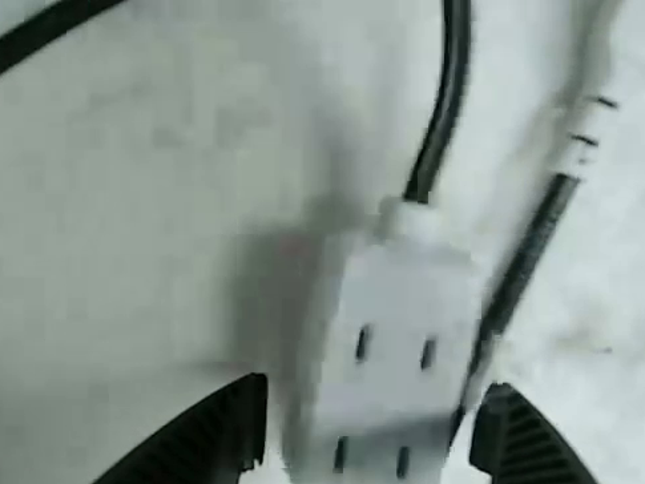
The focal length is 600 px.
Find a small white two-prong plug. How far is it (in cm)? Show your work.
Position in the image: (394, 318)
Edge pixels: (305, 333), (466, 370)
Size in the image = √((466 - 305)² + (370 - 333)²) = 165 px
Actual size ≈ 3.3 cm
Depth = focal length · actual size / size in the image = 600 · 3.3 / 165 = 12.0 cm
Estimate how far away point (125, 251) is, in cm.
12.8
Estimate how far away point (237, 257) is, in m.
0.129
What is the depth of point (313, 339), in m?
0.122
